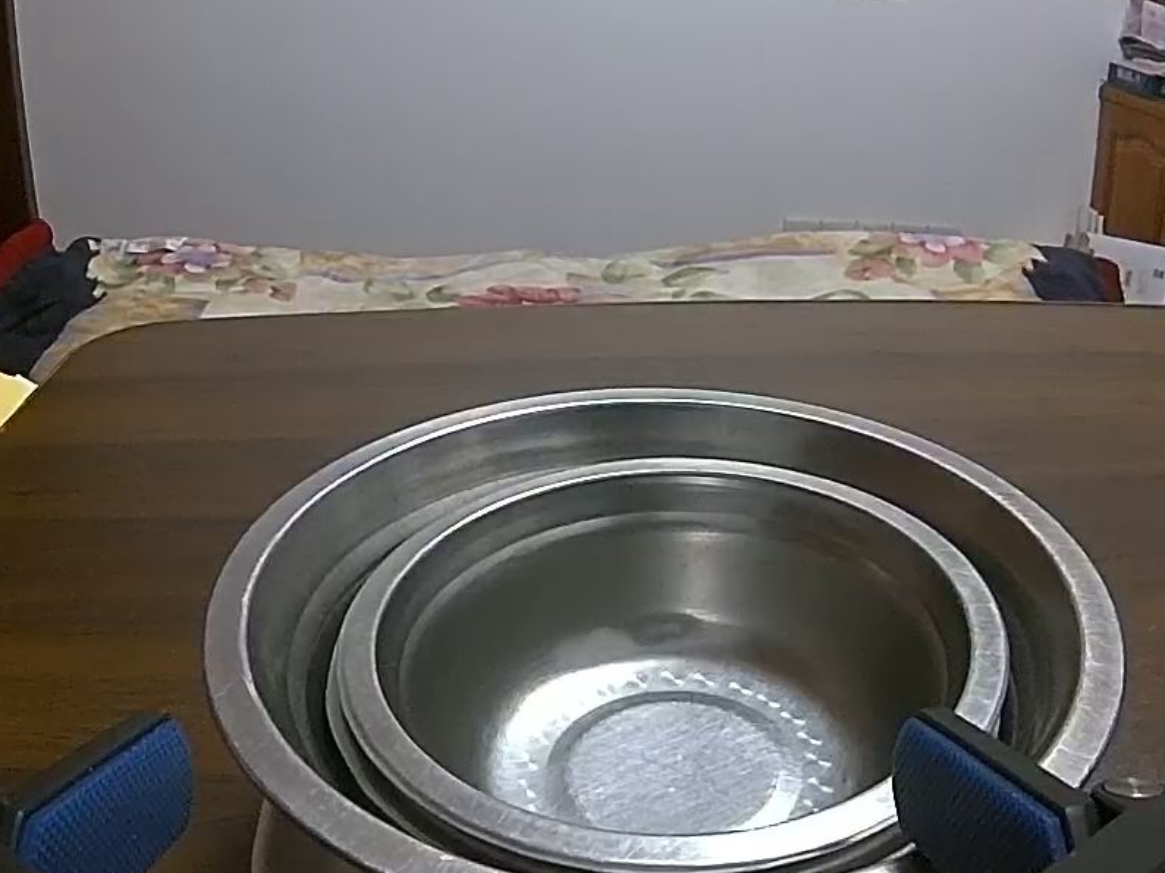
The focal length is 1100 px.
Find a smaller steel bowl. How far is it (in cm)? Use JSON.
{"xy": [660, 672], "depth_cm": 26.0}
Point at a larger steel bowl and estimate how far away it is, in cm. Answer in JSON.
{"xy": [286, 587], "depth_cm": 22.4}
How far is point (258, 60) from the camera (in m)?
2.169
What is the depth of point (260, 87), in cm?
219.5
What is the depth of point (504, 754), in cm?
23.9
